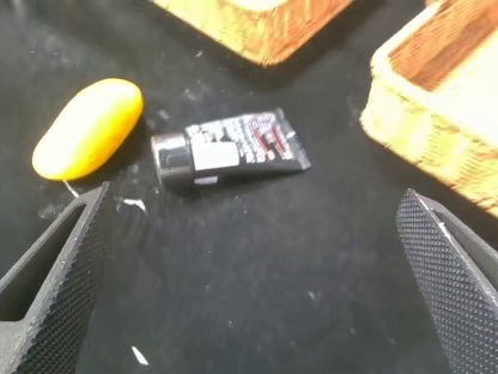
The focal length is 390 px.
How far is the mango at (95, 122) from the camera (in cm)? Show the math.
Actual size ≈ 12.0 cm
Endpoints: (50, 179), (129, 81)
Size in pixels = √((129 - 50)² + (179 - 81)²) = 126 px
Depth = focal length × actual size / size in pixels = 390 × 12.0 / 126 = 37.1 cm
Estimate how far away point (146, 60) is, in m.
0.45
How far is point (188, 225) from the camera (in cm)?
33.7
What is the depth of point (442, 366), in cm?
25.5
